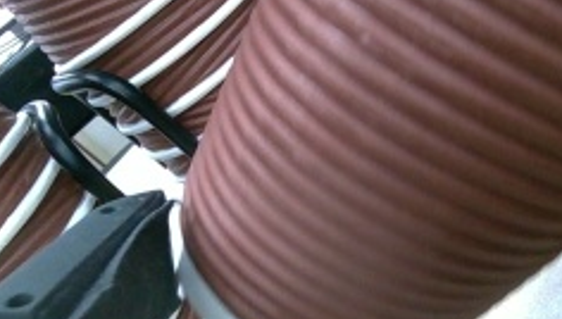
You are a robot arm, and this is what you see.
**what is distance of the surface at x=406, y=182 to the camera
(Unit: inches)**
2.8 inches

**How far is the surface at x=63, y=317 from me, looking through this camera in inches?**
2.6 inches

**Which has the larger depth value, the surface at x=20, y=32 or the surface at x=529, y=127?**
The surface at x=20, y=32

